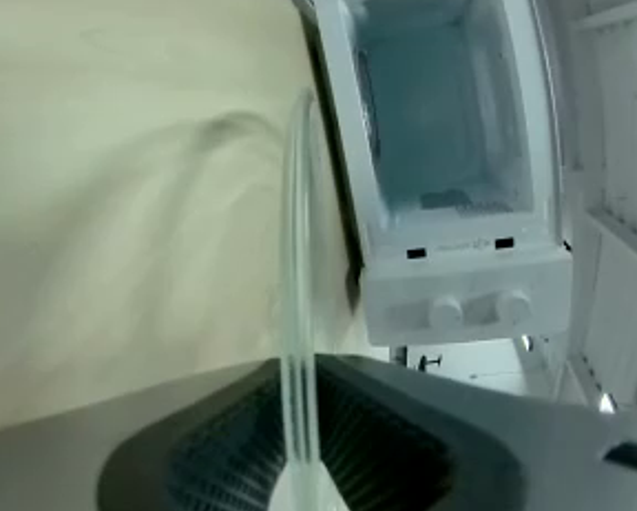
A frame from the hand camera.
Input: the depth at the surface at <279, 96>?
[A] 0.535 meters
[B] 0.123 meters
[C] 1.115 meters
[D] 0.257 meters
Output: D
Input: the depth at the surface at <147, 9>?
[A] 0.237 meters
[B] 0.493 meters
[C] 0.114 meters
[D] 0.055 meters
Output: C
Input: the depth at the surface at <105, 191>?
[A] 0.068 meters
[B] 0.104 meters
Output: B
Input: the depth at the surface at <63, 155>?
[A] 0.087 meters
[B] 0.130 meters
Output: A
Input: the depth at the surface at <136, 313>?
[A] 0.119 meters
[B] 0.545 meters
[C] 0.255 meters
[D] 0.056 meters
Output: A
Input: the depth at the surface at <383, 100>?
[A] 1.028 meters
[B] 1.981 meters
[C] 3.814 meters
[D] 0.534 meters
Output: D
